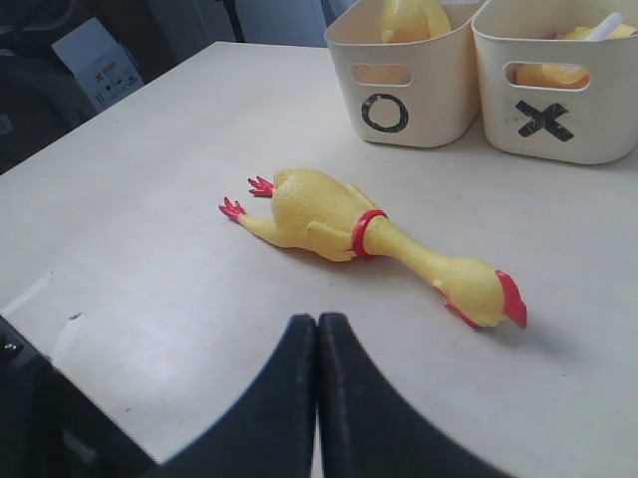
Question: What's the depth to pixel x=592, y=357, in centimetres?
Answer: 36.5 centimetres.

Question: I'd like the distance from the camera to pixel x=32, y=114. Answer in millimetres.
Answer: 1810 millimetres.

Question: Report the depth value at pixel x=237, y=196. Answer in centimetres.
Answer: 64.5 centimetres.

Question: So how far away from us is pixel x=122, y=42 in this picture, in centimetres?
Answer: 176.6 centimetres.

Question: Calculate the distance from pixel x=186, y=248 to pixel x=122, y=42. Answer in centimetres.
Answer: 145.6 centimetres.

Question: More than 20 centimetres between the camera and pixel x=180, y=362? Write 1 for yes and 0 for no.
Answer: 1

